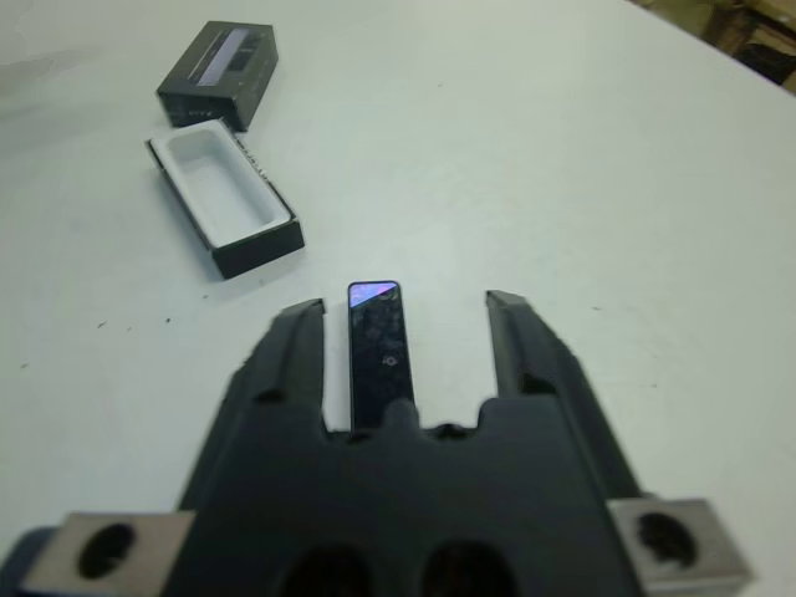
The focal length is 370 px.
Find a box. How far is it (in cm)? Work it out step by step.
Position in the image: (219, 80)
Opposite edges: (169, 72), (270, 78)
Size in the image = √((270 - 169)² + (78 - 72)²) = 101 px
Physical size ≈ 7.1 cm
Depth = focal length · physical size / size in the image = 370 · 7.1 / 101 = 26.0 cm
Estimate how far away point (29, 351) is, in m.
0.17
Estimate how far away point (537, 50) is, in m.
0.38
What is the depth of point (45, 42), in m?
0.31
